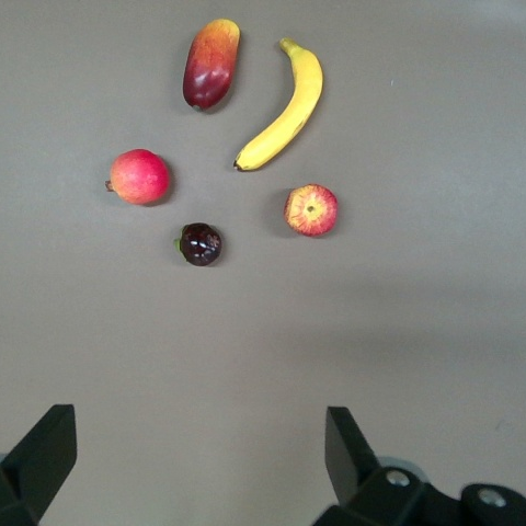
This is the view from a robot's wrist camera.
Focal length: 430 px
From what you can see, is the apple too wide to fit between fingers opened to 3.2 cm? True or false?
true

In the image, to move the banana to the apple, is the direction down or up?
down

